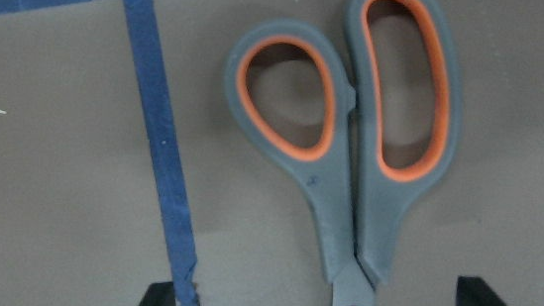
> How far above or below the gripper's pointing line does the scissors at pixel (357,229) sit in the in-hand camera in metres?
0.019 metres up
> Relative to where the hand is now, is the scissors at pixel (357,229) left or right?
right
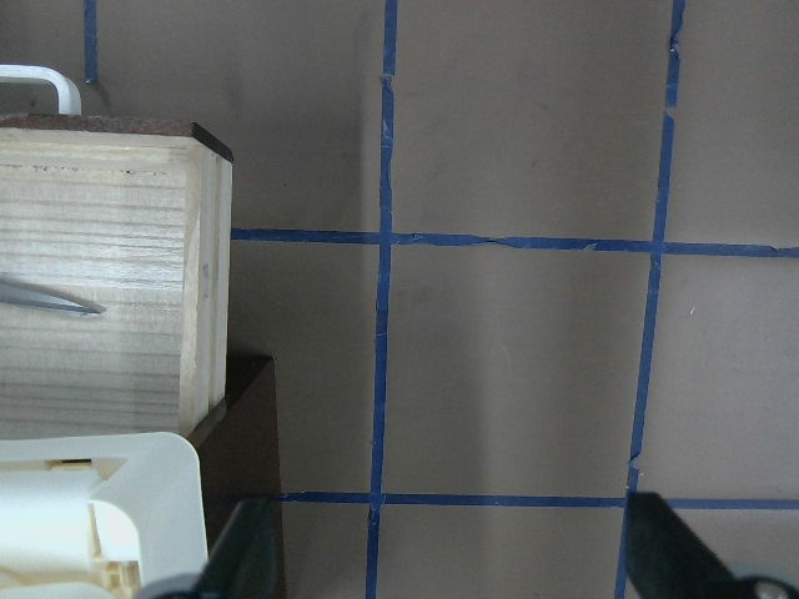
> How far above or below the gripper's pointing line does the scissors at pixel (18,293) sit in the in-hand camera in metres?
0.037 metres up
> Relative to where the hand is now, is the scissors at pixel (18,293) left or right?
left
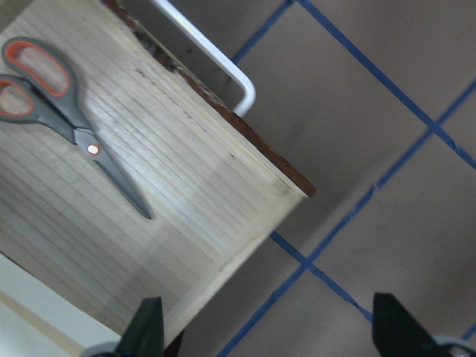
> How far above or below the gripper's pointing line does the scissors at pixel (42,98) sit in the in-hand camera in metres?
0.112 metres up
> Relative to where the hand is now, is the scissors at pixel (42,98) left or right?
left
